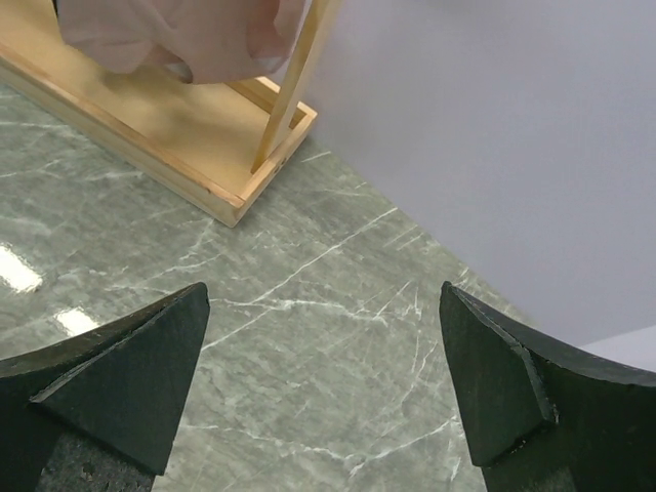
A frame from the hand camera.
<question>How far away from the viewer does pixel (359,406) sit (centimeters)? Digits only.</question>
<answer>51.5</answer>
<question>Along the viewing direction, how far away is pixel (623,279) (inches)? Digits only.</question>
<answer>22.3</answer>
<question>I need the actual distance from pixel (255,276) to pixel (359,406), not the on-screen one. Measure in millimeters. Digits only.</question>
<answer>216</answer>
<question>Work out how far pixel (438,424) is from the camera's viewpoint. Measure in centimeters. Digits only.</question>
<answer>54.7</answer>
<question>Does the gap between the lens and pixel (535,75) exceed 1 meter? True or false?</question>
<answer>False</answer>
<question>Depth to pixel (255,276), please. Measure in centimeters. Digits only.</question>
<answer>54.0</answer>
